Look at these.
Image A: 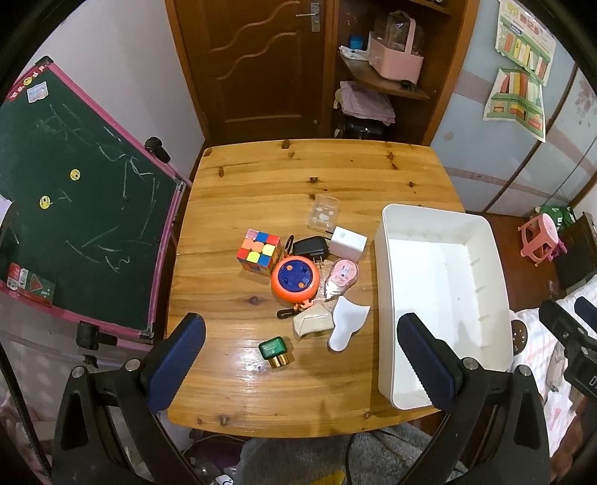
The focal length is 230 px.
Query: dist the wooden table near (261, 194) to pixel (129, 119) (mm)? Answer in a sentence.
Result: The distance of the wooden table near (261, 194) from pixel (129, 119) is about 785 mm.
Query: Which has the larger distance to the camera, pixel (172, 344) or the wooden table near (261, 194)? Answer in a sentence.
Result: Of pixel (172, 344) and the wooden table near (261, 194), the one sitting further away is the wooden table near (261, 194).
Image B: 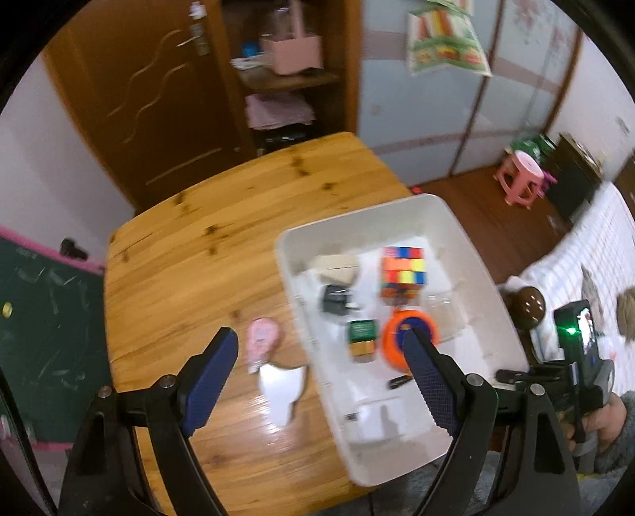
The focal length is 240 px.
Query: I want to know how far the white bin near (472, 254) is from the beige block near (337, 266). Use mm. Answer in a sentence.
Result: A string stretched from the white bin near (472, 254) to the beige block near (337, 266) would measure 193 mm.
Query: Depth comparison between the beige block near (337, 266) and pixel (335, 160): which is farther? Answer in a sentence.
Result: Of the pair the beige block near (337, 266) and pixel (335, 160), the one farther out is pixel (335, 160).
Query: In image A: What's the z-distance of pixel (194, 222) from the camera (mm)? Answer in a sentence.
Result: Seen from the camera, pixel (194, 222) lies at a depth of 449 mm.
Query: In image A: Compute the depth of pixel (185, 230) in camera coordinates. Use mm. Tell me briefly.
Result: The range from the camera to pixel (185, 230) is 441 mm.
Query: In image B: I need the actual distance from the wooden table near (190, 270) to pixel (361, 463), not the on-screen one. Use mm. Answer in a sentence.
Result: The vector from the wooden table near (190, 270) to pixel (361, 463) has a length of 403 mm.
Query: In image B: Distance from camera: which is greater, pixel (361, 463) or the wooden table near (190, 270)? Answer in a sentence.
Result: Of the pair pixel (361, 463) and the wooden table near (190, 270), the one farther out is the wooden table near (190, 270).
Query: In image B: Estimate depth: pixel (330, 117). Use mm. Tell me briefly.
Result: Measured from the camera, pixel (330, 117) is 866 mm away.
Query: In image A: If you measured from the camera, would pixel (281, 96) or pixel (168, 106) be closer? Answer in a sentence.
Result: Of pixel (281, 96) and pixel (168, 106), the lower depth value goes to pixel (168, 106).
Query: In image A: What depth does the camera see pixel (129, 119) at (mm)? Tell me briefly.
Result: The camera sees pixel (129, 119) at a depth of 648 mm.
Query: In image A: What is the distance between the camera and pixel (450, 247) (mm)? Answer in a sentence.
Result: The estimated depth of pixel (450, 247) from the camera is 412 mm.
